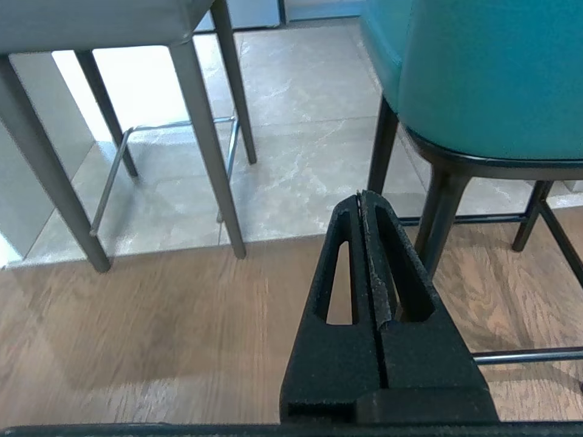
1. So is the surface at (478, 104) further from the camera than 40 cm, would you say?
No
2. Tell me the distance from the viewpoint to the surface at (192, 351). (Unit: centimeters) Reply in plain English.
Along the camera's viewing axis, the surface at (192, 351) is 84 cm out.
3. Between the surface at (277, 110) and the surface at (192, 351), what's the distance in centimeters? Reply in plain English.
The 3D distance between the surface at (277, 110) and the surface at (192, 351) comes to 102 cm.
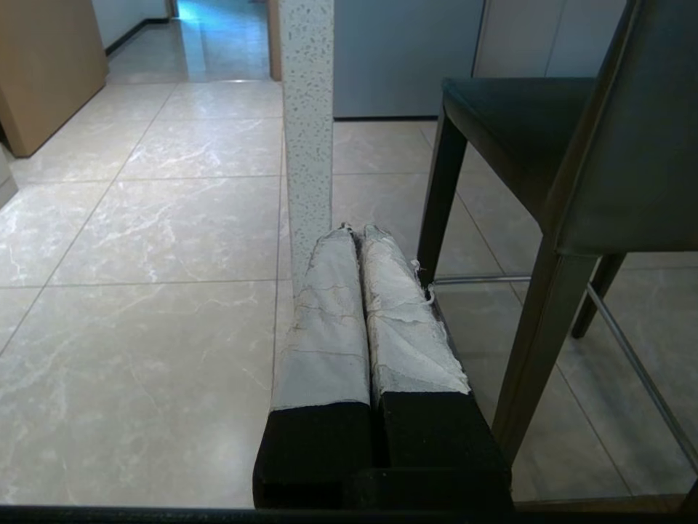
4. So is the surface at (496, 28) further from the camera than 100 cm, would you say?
Yes
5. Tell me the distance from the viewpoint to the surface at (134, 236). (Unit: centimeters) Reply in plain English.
Along the camera's viewing axis, the surface at (134, 236) is 135 cm out.
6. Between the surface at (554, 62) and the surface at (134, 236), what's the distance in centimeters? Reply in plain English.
The 3D distance between the surface at (554, 62) and the surface at (134, 236) comes to 193 cm.
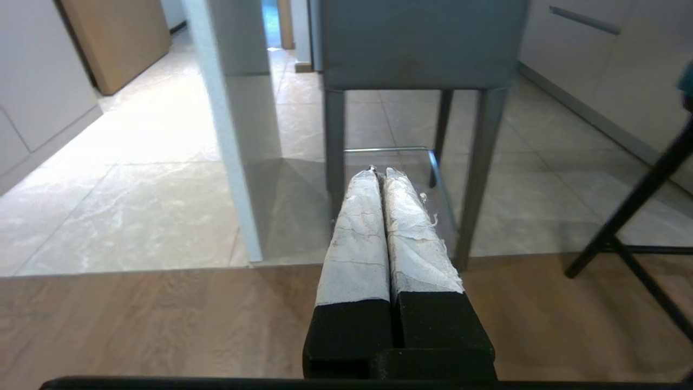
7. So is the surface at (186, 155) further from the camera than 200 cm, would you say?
No
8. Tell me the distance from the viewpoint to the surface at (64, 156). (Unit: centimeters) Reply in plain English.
Along the camera's viewing axis, the surface at (64, 156) is 151 cm out.
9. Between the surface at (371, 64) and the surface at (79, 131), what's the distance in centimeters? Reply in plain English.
The 3D distance between the surface at (371, 64) and the surface at (79, 131) comes to 170 cm.
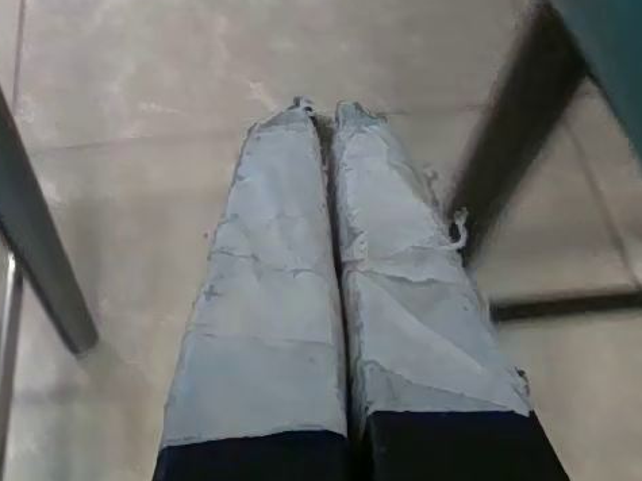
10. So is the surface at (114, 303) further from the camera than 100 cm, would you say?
No
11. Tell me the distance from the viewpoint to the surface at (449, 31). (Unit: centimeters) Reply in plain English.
Along the camera's viewing axis, the surface at (449, 31) is 105 cm out.
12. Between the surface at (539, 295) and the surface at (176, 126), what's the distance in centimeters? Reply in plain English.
The 3D distance between the surface at (539, 295) and the surface at (176, 126) comes to 41 cm.
